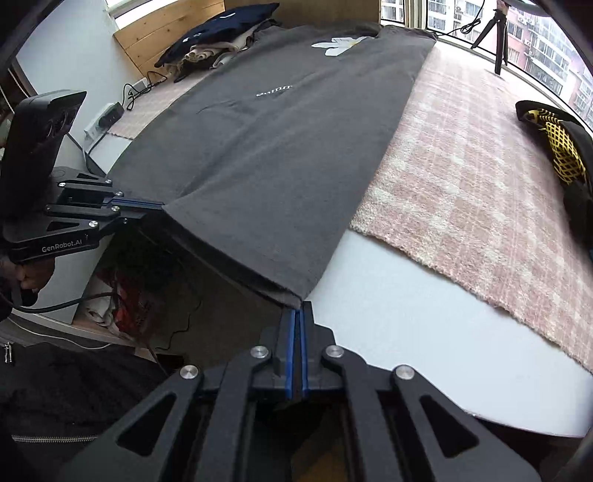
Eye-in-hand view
From the camera's point of view, which is nearer: the spot at pixel <420, 114> or the spot at pixel <292, 99>?
[A] the spot at pixel <292, 99> [B] the spot at pixel <420, 114>
Answer:
B
How much distance separates the camera from the spot at pixel <400, 335>?
[A] 10.9 centimetres [B] 16.1 centimetres
Answer:
A
Determine the distance from the spot at pixel <349, 162> to the spot at pixel <292, 99>.
[A] 11.6 centimetres [B] 19.6 centimetres [C] 6.9 centimetres
Answer:
A
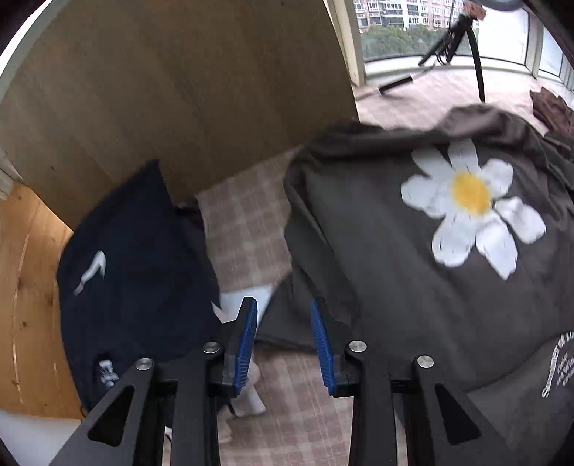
From the camera's point of view, which is nearer: the spot at pixel <435, 211> or the spot at pixel <373, 107>?
[A] the spot at pixel <435, 211> [B] the spot at pixel <373, 107>
Answer:
A
How much distance separates the camera from the spot at pixel <470, 330>?
[A] 37.9 centimetres [B] 10.1 centimetres [C] 24.4 centimetres [D] 15.7 centimetres
Answer:
D
Determine the distance from the spot at pixel <319, 145> to the spot at pixel <231, 341>.
[A] 47.5 centimetres [B] 12.6 centimetres [C] 24.4 centimetres [D] 92.5 centimetres
Answer:
C
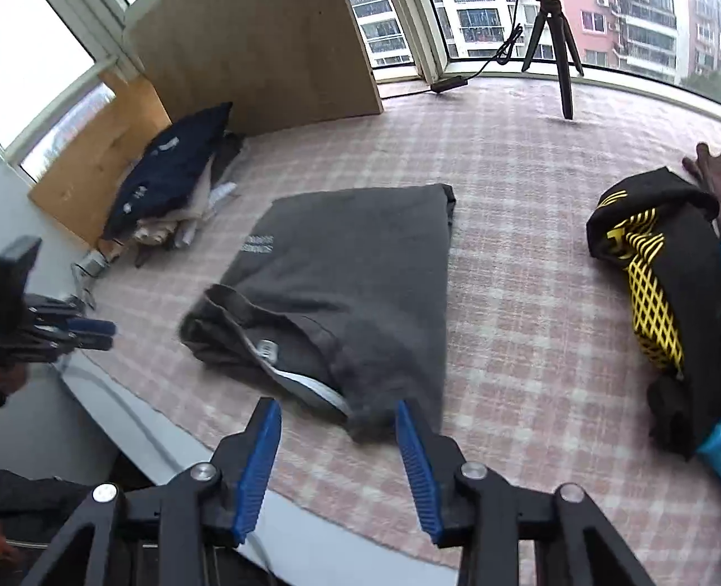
From the camera's point of view, which is nearer: the spot at pixel <448, 402> or the spot at pixel <140, 143>?
[A] the spot at pixel <140, 143> [B] the spot at pixel <448, 402>
Answer:
B
How much distance separates the camera from the spot at pixel <107, 168>?
[A] 35.6 centimetres [B] 62.5 centimetres
Answer:
B
Determine the distance from the spot at pixel <176, 220> to the spot at pixel <107, 168>.
[A] 83.3 centimetres [B] 38.7 centimetres
Answer:
B
